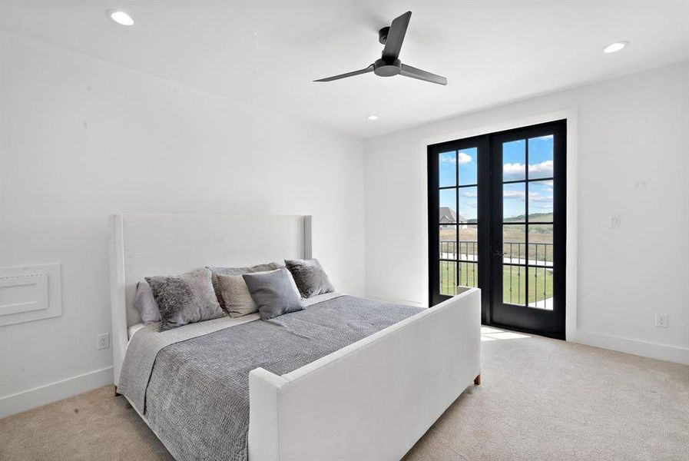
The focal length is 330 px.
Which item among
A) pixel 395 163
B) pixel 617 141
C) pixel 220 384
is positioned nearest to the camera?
pixel 220 384

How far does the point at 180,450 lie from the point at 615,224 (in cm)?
381

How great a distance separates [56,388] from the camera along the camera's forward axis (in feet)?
7.92

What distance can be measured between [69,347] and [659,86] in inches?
206

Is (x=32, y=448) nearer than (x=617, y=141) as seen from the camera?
Yes

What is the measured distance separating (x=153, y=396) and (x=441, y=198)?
147 inches

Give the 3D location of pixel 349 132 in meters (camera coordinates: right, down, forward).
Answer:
(0.07, -1.39, 4.77)

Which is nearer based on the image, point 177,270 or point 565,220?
point 177,270

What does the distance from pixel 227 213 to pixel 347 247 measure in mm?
1916

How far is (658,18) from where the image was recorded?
7.12 feet

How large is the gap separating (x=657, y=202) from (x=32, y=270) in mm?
4953

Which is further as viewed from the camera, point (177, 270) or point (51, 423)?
point (177, 270)

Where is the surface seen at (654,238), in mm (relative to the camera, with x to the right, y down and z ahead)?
(2731, 71, 2947)

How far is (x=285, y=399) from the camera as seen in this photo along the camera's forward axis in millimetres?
1086

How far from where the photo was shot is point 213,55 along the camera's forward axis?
255 centimetres

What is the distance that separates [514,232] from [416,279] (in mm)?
1377

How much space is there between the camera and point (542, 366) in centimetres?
286

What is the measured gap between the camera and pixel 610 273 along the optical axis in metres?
3.18

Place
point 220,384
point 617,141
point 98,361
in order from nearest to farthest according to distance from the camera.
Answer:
point 220,384, point 98,361, point 617,141

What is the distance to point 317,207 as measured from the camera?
14.4 ft

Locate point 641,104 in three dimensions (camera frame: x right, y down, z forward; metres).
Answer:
(2.65, -1.12, 2.98)

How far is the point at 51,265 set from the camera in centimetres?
239

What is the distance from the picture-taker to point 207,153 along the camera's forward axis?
3248 millimetres
